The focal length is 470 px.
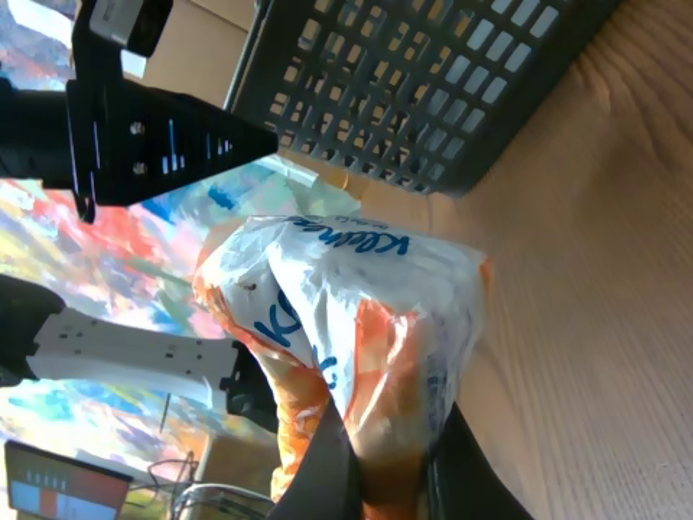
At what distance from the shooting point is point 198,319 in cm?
128.4

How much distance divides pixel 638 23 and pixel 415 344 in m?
0.429

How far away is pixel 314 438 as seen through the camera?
0.075 m

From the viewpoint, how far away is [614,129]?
0.347 metres

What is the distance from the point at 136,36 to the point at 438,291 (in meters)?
0.276

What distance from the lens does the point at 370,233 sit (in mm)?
98

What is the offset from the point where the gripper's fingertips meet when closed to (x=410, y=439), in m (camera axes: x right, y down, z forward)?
(0.004, -0.008, -0.026)

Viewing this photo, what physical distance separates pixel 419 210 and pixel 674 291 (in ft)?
1.427

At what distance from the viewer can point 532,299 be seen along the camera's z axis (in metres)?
0.364

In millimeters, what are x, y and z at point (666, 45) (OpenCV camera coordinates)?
(236, -158, 327)

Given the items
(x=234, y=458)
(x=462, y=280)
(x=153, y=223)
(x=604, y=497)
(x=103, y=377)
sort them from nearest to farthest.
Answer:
(x=462, y=280)
(x=604, y=497)
(x=103, y=377)
(x=153, y=223)
(x=234, y=458)

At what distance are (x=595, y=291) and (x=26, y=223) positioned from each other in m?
1.203

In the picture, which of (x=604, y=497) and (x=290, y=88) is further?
(x=290, y=88)

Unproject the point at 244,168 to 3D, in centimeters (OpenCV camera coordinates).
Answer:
(-21.2, -19.4, 100.4)

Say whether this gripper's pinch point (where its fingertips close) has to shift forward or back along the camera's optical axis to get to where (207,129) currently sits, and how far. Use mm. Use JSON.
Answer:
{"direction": "forward", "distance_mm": 168}

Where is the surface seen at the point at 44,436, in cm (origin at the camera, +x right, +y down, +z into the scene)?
(-103.9, 61.0, 167.5)

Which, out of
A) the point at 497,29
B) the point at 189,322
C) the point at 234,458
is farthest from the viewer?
the point at 234,458

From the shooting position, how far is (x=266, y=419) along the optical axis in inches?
19.58

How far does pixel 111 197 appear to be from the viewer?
10.12 inches

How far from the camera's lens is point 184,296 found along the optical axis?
48.61 inches

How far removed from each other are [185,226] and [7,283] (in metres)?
0.605

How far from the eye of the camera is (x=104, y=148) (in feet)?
0.824

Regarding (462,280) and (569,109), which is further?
(569,109)

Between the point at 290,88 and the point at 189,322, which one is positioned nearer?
the point at 290,88

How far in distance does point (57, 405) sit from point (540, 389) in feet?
5.688

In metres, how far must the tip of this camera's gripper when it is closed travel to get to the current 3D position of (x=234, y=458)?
1.655

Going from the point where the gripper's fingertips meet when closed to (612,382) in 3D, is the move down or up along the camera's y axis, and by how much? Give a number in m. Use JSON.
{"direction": "down", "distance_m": 0.038}
